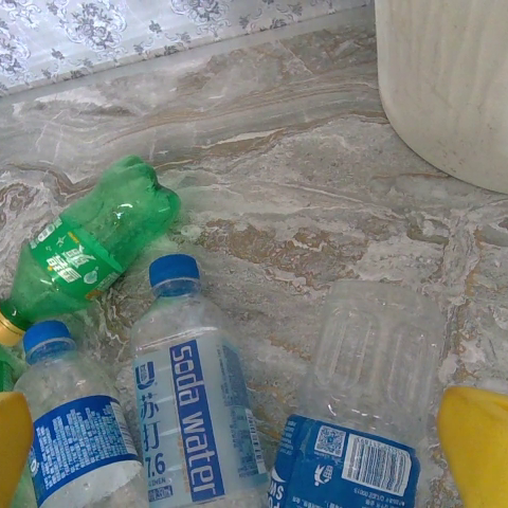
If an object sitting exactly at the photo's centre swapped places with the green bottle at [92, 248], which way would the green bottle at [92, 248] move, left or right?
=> Right
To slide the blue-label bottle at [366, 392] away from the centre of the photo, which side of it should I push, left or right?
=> Left
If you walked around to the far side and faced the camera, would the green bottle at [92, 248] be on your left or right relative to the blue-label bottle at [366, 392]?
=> Right
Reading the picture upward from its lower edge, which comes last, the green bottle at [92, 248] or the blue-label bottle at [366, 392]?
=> The green bottle
